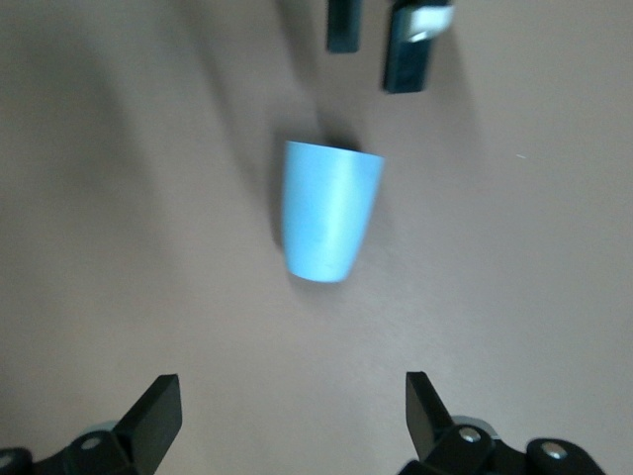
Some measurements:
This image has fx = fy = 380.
The distance from the fingertips to the cup @ <329, 210> is 0.155 m.
